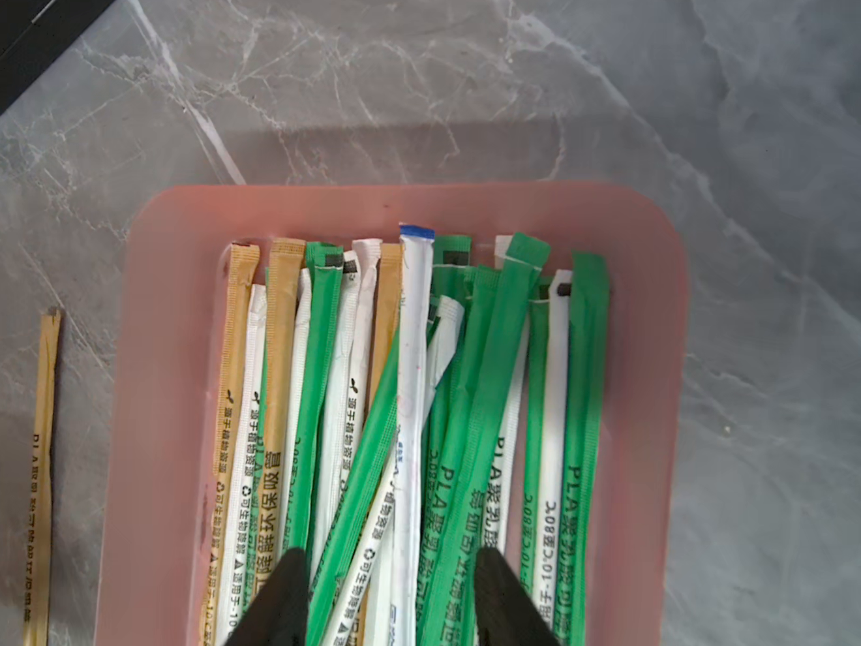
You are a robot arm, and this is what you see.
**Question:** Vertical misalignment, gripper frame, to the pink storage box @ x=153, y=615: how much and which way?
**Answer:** Down: 4.0 inches.

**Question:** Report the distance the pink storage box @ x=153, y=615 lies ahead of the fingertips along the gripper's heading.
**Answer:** About 2.1 inches.

